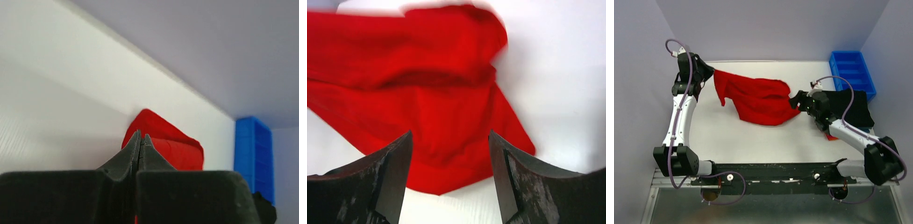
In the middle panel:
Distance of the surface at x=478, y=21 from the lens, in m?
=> approximately 0.257 m
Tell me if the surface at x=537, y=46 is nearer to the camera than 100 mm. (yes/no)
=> no
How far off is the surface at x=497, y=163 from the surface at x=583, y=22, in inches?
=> approximately 10.6 in
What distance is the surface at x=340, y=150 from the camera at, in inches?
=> approximately 16.6 in
